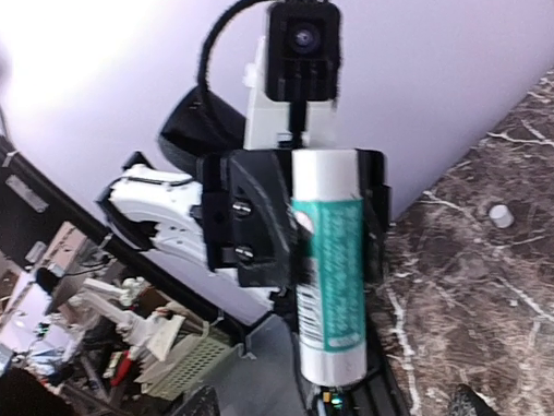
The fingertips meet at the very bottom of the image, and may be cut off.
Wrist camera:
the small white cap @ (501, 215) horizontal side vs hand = Right.
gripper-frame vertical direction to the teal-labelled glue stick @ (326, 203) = Up.
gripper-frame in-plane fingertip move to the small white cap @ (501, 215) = Right 22 cm, then down 11 cm.
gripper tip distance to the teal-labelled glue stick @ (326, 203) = 6 cm.
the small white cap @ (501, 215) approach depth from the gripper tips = 36 cm.
